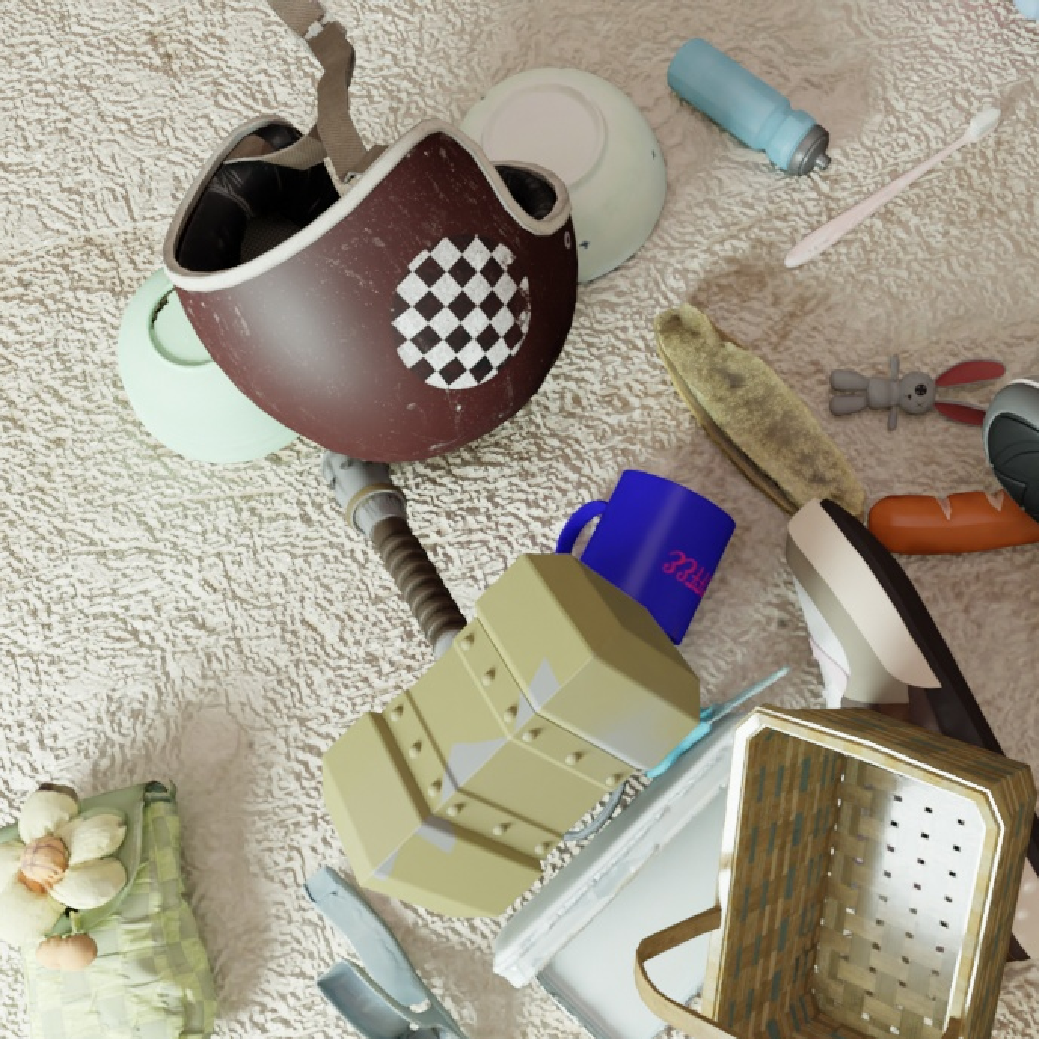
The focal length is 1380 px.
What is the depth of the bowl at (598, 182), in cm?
93.7
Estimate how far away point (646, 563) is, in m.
0.84
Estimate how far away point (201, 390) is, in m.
0.89
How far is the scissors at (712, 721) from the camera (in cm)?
82.3
